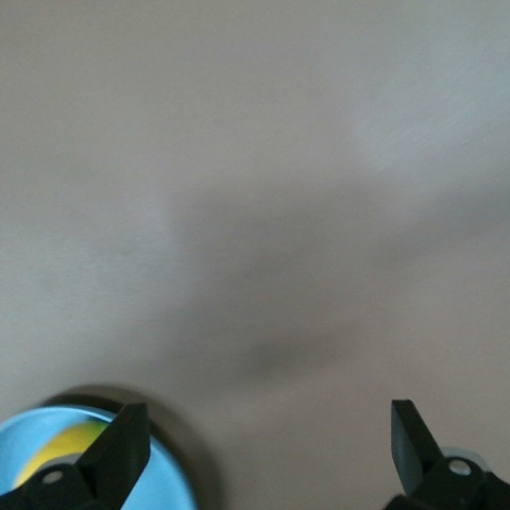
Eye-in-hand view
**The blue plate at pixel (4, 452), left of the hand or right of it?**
I'm going with left.

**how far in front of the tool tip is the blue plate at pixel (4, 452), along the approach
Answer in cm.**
Around 15.0cm to go.

